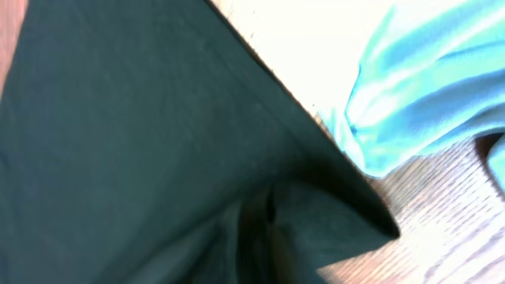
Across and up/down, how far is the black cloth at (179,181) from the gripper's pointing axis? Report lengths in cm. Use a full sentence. To line the gripper up with the black cloth at (179,181) in its own frame, it should move 6.4 cm left and 5.7 cm down.
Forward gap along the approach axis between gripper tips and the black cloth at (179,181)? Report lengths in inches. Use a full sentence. In the gripper's forward direction, the gap from the tips to the black cloth at (179,181) measures 4.7 in.
